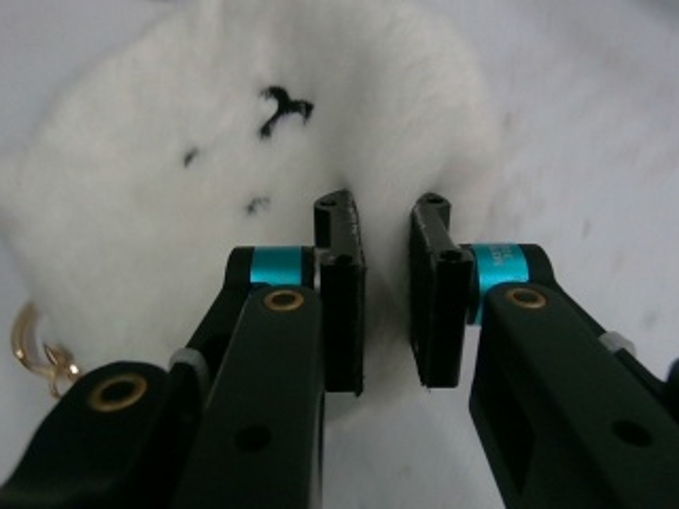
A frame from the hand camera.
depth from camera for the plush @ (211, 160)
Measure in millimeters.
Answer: 155 mm.
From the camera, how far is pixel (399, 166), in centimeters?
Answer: 11.8 cm.
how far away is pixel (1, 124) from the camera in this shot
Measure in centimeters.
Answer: 17.6 cm.
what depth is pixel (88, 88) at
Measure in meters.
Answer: 0.166 m.
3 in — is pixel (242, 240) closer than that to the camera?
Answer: No.
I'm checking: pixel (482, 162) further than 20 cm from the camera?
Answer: No.
